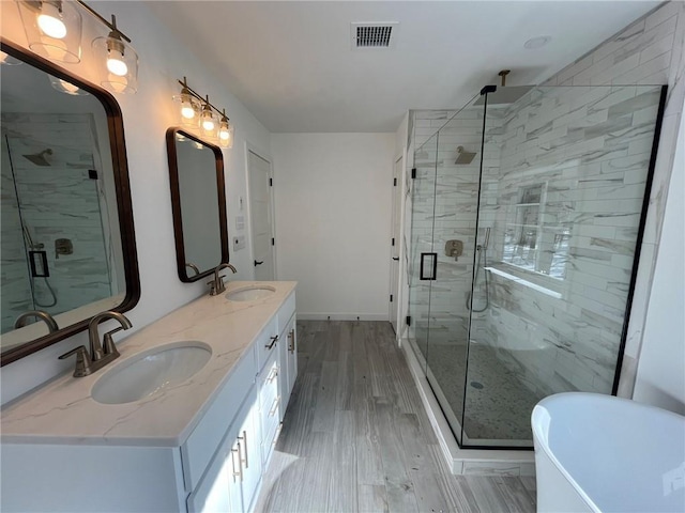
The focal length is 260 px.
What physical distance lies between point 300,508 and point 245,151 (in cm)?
265

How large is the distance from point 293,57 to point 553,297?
2558mm

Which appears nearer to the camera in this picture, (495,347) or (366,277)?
(495,347)

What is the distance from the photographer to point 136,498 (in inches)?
27.5

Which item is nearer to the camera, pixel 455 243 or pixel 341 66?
pixel 341 66

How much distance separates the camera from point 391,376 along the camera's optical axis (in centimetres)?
240

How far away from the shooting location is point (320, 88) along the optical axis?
2.10 meters

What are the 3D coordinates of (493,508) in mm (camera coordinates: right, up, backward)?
(771, -1283, -1331)

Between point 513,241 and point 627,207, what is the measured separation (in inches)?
41.0

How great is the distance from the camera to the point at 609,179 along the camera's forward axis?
62.2 inches

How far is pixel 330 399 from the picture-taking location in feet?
6.89

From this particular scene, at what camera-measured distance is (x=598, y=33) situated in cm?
146

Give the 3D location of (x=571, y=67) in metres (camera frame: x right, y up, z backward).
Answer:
(1.57, 1.29, -1.79)

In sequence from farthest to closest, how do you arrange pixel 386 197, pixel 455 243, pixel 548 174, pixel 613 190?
pixel 386 197 → pixel 455 243 → pixel 548 174 → pixel 613 190

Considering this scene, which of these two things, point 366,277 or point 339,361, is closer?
point 339,361

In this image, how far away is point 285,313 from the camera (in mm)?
1855

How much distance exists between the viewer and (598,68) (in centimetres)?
161

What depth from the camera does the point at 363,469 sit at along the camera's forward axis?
152 cm

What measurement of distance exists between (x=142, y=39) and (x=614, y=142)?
2602 millimetres

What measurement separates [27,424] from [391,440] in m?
1.73

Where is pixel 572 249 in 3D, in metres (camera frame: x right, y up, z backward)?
(1.65, 0.05, -1.88)

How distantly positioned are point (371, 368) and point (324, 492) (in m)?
1.21

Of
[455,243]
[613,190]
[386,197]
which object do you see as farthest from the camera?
[386,197]
